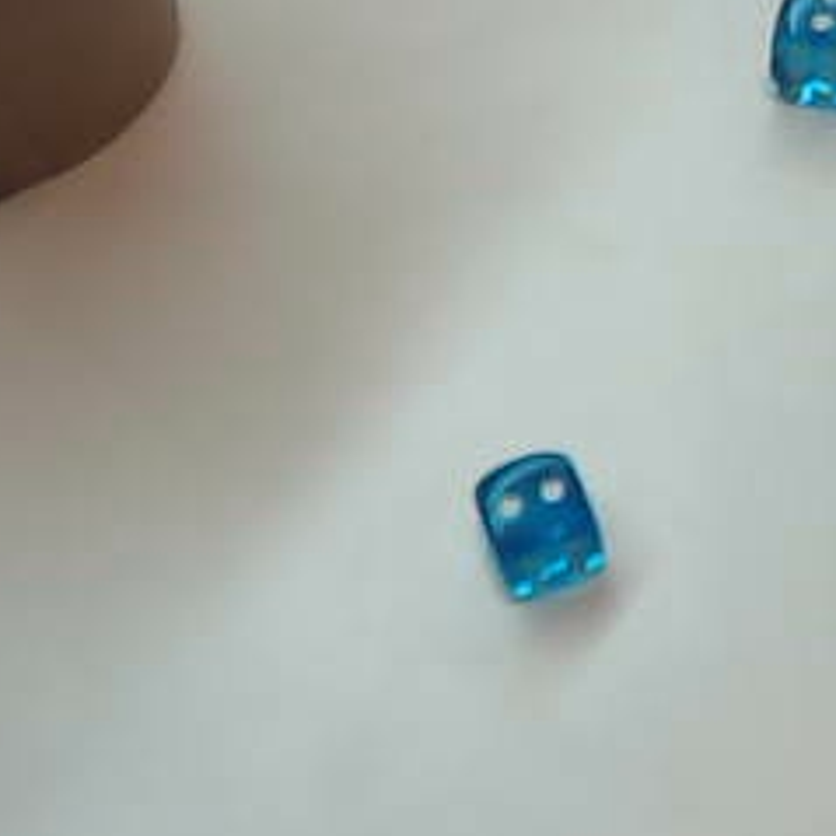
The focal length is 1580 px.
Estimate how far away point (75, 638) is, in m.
0.176
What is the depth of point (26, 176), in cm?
20.5
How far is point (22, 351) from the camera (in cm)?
19.5
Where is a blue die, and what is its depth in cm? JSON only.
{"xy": [540, 529], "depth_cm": 16.5}
